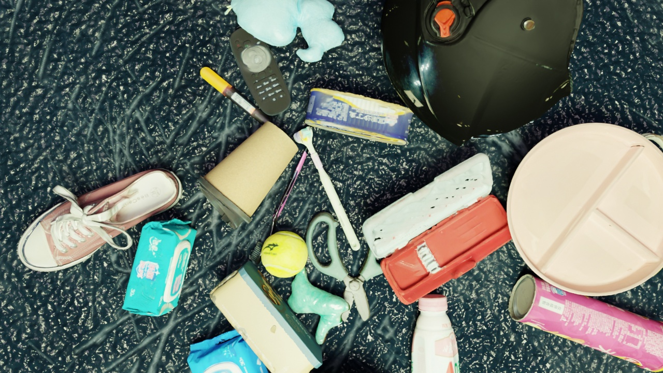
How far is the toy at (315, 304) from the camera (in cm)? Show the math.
Edges: (292, 280), (339, 324)
Real span across the line of sight ~ 9.2 cm
Apparent span = sqrt((339 - 292)**2 + (324 - 280)**2) = 64 px
Focal length ~ 480 px
Distance from the camera = focal length * real span / apparent span = 480 * 9.2 / 64 = 69.0 cm
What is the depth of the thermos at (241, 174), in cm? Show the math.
Edges: (215, 208), (293, 141)
Real span across the line of sight ~ 14.3 cm
Apparent span = sqrt((293 - 215)**2 + (208 - 141)**2) = 103 px
Distance from the camera = focal length * real span / apparent span = 480 * 14.3 / 103 = 66.6 cm
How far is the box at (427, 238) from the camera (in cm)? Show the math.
Edges: (379, 266), (497, 198)
Real span across the line of sight ~ 19.0 cm
Apparent span = sqrt((497 - 379)**2 + (266 - 198)**2) = 136 px
Distance from the camera = focal length * real span / apparent span = 480 * 19.0 / 136 = 67.1 cm
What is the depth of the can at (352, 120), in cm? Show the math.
Edges: (307, 105), (409, 127)
Real span across the line of sight ~ 14.6 cm
Apparent span = sqrt((409 - 307)**2 + (127 - 105)**2) = 104 px
Distance from the camera = focal length * real span / apparent span = 480 * 14.6 / 104 = 67.4 cm
